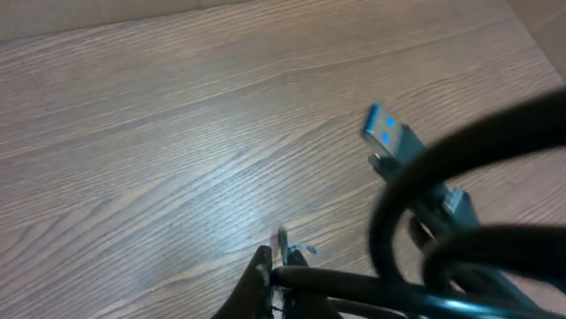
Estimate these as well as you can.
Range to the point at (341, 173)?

That's 44.8 cm.

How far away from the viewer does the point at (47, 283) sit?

Depth: 31.5 cm.

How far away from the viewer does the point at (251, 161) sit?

That's 41.7 cm.

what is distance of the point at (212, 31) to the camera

That's 47.0 cm.

